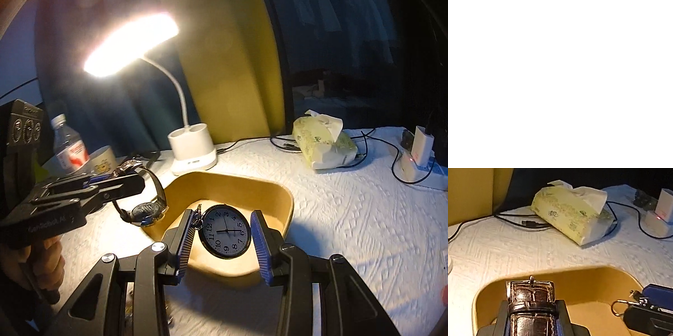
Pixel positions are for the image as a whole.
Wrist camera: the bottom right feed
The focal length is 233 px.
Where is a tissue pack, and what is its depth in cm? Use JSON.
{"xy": [573, 214], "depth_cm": 34.9}
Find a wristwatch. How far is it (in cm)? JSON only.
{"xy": [532, 331], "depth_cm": 9.8}
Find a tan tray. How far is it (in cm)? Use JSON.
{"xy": [595, 275], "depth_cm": 24.2}
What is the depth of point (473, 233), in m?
0.375
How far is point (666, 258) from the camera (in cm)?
35.6
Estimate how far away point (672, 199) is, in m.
0.389
